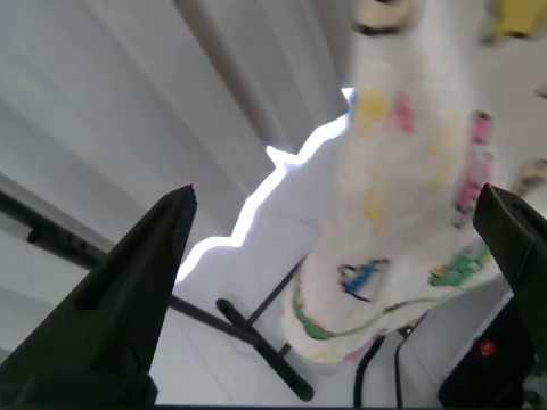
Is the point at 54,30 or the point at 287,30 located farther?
the point at 287,30

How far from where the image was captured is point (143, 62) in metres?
0.901

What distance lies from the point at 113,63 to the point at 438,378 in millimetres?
947

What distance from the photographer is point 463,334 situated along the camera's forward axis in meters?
0.671

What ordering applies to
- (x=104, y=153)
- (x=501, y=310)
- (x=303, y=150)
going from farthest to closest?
(x=303, y=150) → (x=104, y=153) → (x=501, y=310)

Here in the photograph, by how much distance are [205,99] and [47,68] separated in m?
0.374

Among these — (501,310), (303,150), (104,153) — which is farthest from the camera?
(303,150)

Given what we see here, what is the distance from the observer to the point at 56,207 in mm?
925

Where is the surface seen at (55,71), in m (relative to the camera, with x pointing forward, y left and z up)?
(0.794, 0.444, 0.274)

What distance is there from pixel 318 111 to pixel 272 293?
632 millimetres

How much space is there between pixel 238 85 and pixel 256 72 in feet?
0.224

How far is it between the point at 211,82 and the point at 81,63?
12.53 inches

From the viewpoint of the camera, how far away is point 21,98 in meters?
0.777

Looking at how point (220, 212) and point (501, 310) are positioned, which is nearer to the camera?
point (501, 310)

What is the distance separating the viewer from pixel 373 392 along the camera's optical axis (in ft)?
2.849

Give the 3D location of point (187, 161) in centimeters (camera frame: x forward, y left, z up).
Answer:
(109.2, 24.4, 12.5)

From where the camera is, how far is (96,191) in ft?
3.180

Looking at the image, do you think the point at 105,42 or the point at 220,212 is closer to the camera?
the point at 105,42

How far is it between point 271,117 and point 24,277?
2.589 feet

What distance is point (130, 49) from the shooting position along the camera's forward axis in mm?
870

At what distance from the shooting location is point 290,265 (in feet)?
3.715

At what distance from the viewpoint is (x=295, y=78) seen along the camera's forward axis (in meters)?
1.167

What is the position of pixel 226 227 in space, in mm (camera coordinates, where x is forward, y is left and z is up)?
(1237, 152, -74)
